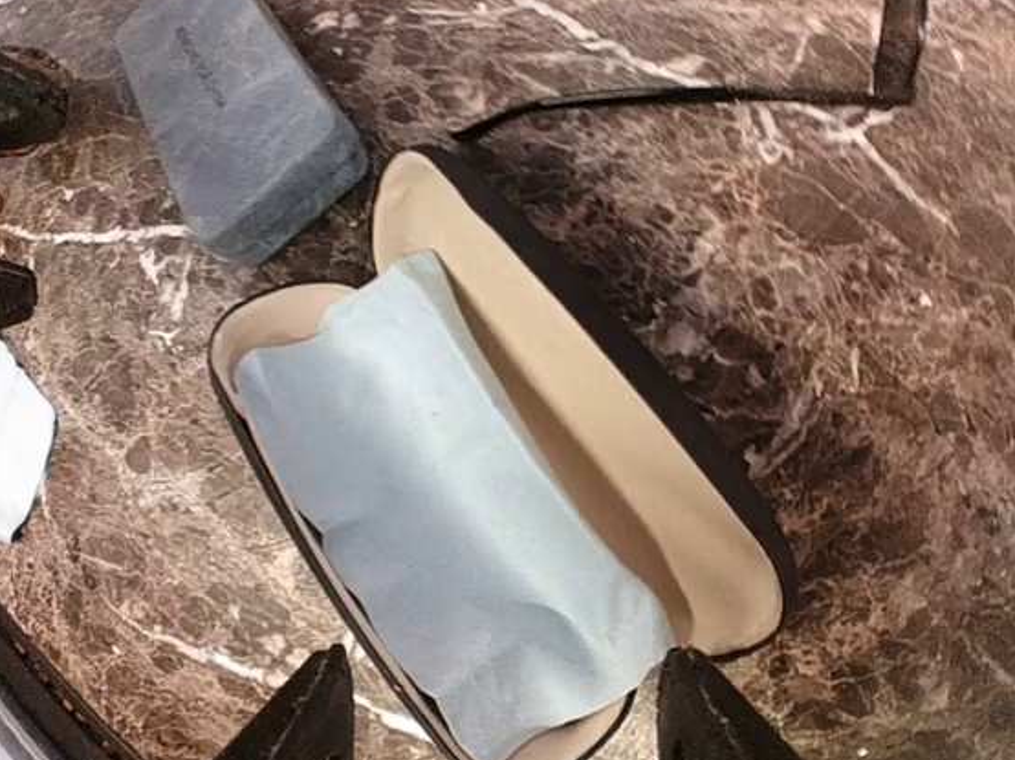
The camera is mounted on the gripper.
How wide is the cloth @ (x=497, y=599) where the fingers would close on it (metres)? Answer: 0.060 metres
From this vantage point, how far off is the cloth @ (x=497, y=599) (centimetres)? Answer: 15.3 centimetres
